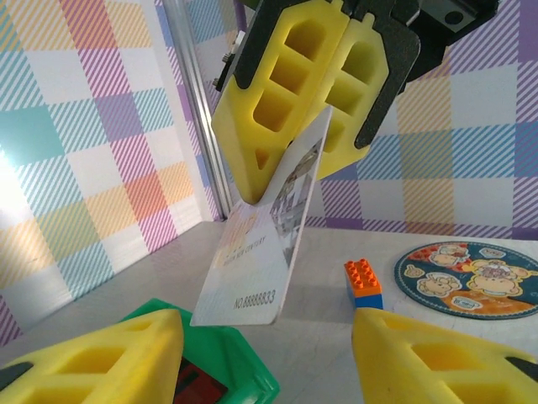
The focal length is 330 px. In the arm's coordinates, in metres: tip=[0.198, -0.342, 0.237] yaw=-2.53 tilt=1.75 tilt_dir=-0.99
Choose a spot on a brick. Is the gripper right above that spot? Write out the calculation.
Brick: pixel (363, 282)
Spot straight below the gripper: (267, 328)
Error right in the image ~ 0.090 m
Error up in the image ~ 0.271 m
Image right, in the arm's axes = (cos(yaw), sin(yaw)) = (cos(-2.53), sin(-2.53)) = (-0.819, -0.574)
Image up, in the arm's axes = (-sin(yaw), cos(yaw)) = (0.574, -0.819)
Move = error right * image right + error up * image up = 0.090 * (-0.819, -0.574) + 0.271 * (0.574, -0.819) = (0.082, -0.274) m
Goal = tip + move = (0.198, -0.342) + (0.082, -0.274) = (0.280, -0.616) m
Length of the move = sqrt(0.082**2 + (-0.274)**2) = 0.286 m
Lined up (within 0.02 m)? 0.286 >= 0.02, so no
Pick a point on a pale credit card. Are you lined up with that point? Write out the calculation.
Pale credit card: pixel (267, 253)
Spot straight below the gripper: (267, 328)
Error right in the image ~ 0.005 m
Error up in the image ~ -0.010 m, after correcting for the viewing angle (in raw pixels, the point is above the landing spot)
Image right, in the arm's axes = (cos(yaw), sin(yaw)) = (cos(-2.53), sin(-2.53)) = (-0.819, -0.574)
Image up, in the arm's axes = (-sin(yaw), cos(yaw)) = (0.574, -0.819)
Move = error right * image right + error up * image up = 0.005 * (-0.819, -0.574) + (-0.010) * (0.574, -0.819) = (-0.010, 0.005) m
Goal = tip + move = (0.198, -0.342) + (-0.010, 0.005) = (0.188, -0.337) m
Length of the move = sqrt((-0.010)**2 + 0.005**2) = 0.011 m
Lined up (within 0.02 m)? 0.011 < 0.02, so yes
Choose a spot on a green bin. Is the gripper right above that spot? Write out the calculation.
Green bin: pixel (245, 370)
Spot straight below the gripper: (267, 328)
Error right in the image ~ -0.051 m
Error up in the image ~ 0.176 m, after correcting for the viewing angle (in raw pixels, the point is below the landing spot)
Image right, in the arm's axes = (cos(yaw), sin(yaw)) = (cos(-2.53), sin(-2.53)) = (-0.819, -0.574)
Image up, in the arm's axes = (-sin(yaw), cos(yaw)) = (0.574, -0.819)
Move = error right * image right + error up * image up = -0.051 * (-0.819, -0.574) + 0.176 * (0.574, -0.819) = (0.143, -0.115) m
Goal = tip + move = (0.198, -0.342) + (0.143, -0.115) = (0.341, -0.457) m
Length of the move = sqrt(0.143**2 + (-0.115)**2) = 0.184 m
Lined up (within 0.02 m)? 0.184 >= 0.02, so no
